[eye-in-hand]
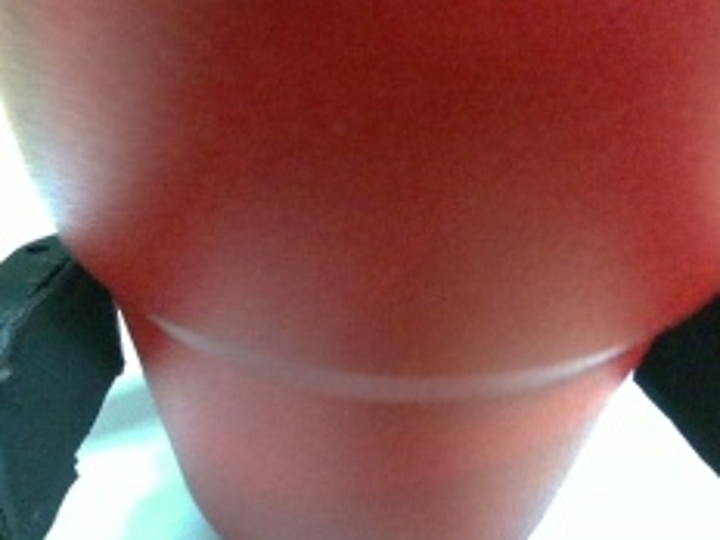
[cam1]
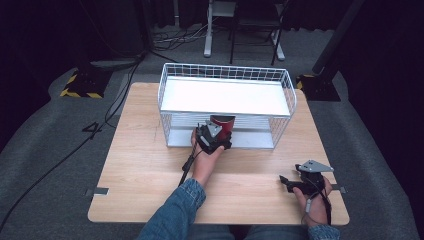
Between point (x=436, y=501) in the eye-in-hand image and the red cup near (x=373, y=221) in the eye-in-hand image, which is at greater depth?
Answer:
Point (x=436, y=501) in the eye-in-hand image.
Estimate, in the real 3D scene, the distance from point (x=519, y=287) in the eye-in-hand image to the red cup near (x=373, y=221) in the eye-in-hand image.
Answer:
1.3 centimeters.
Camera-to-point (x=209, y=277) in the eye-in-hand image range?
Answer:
5.4 centimeters.
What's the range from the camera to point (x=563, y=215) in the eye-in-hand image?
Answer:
4.7 centimeters.
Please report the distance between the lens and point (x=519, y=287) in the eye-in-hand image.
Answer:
5.1 centimeters.
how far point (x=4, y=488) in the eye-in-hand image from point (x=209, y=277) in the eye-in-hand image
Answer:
3.8 centimeters.
